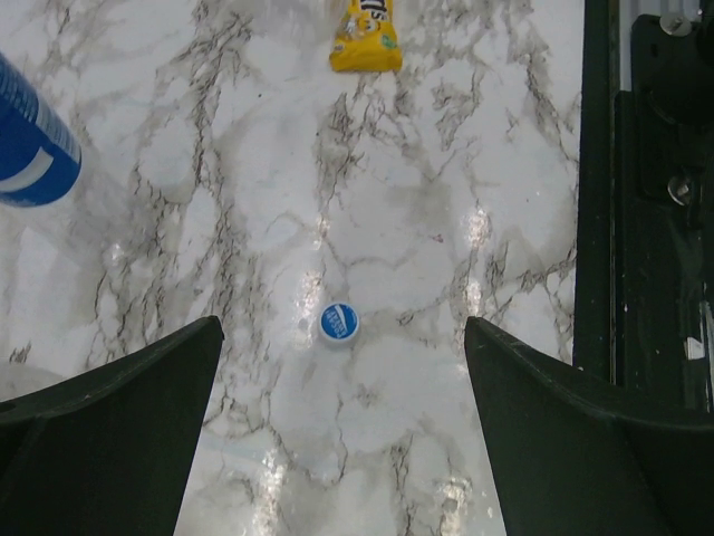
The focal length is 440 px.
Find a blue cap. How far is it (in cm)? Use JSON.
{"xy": [338, 323], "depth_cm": 29.7}
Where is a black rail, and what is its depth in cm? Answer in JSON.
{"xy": [598, 223], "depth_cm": 35.3}
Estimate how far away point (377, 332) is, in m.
0.312
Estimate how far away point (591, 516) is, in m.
0.072
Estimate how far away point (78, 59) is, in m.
0.378
